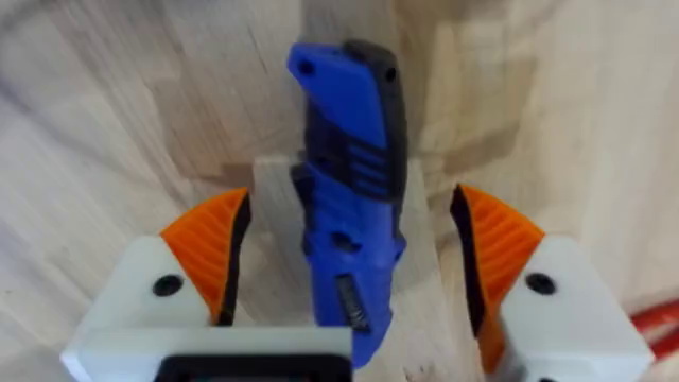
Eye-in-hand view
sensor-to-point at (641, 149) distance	0.22 metres.
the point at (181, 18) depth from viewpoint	0.17 metres.
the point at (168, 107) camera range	0.19 metres.
